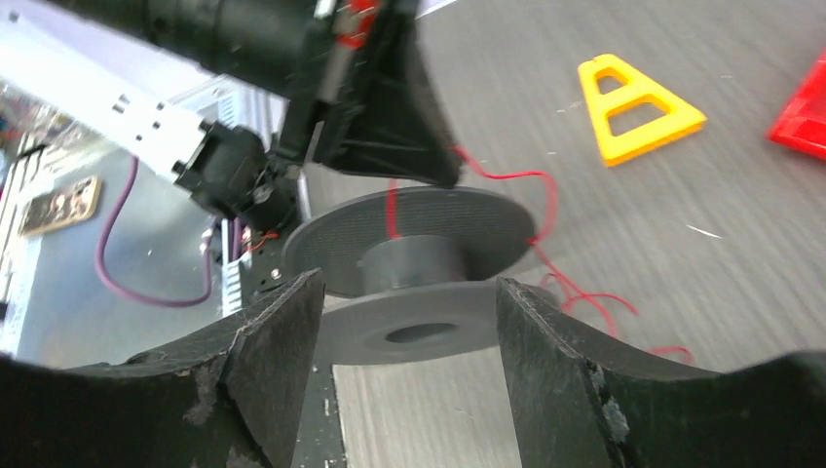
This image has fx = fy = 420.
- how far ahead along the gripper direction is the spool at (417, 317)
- approx. 1.9 inches
